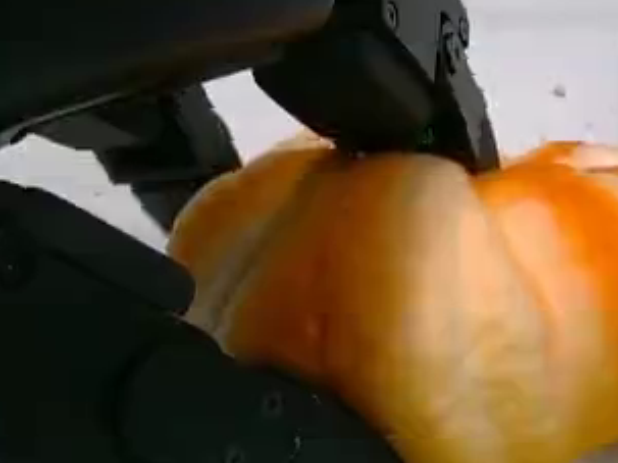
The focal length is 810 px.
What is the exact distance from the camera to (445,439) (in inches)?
4.43

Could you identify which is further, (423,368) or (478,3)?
(478,3)

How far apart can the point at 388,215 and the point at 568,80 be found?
0.13 m

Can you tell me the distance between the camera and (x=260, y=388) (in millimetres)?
101

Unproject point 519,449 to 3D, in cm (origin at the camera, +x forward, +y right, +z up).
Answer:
(11.7, 3.1, -3.2)

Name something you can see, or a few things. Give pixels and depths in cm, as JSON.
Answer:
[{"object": "roll", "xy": [500, 302], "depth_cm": 11.5}]

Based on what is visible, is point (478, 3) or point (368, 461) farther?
point (478, 3)

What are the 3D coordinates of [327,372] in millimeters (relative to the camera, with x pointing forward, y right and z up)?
(115, 3, -20)

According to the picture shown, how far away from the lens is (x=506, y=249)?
12.1 centimetres

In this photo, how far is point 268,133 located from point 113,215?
51mm

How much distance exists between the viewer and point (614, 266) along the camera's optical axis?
0.12 meters

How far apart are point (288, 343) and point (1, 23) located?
0.07m

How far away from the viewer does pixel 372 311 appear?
0.11m

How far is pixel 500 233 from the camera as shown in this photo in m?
0.12

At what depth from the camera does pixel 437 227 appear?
11.8 centimetres

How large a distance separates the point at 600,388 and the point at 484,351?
0.072ft

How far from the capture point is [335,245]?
0.395 feet
